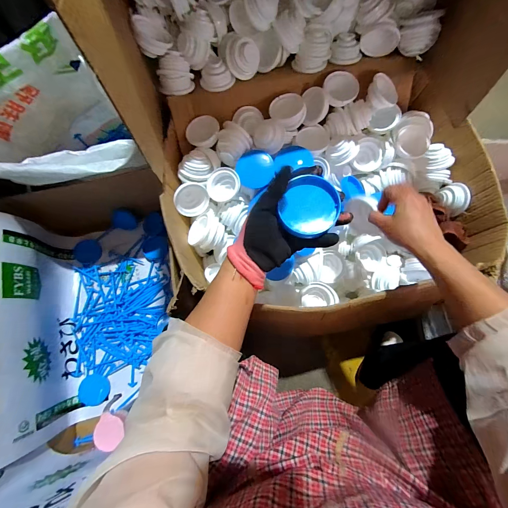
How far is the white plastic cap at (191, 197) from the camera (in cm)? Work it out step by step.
Endpoints: (173, 200), (209, 200)
Real size ~ 7.8 cm
Size in the image = 209 - 173 = 36 px
Focal length ~ 250 px
Depth = focal length * real size / size in the image = 250 * 7.8 / 36 = 54.2 cm
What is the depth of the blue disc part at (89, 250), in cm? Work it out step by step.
Endpoints: (72, 252), (102, 252)
Real size ~ 10.1 cm
Size in the image = 102 - 72 = 30 px
Depth = focal length * real size / size in the image = 250 * 10.1 / 30 = 84.2 cm
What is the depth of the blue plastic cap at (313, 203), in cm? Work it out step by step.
Endpoints: (277, 206), (341, 206)
Real size ~ 8.3 cm
Size in the image = 341 - 277 = 64 px
Depth = focal length * real size / size in the image = 250 * 8.3 / 64 = 32.4 cm
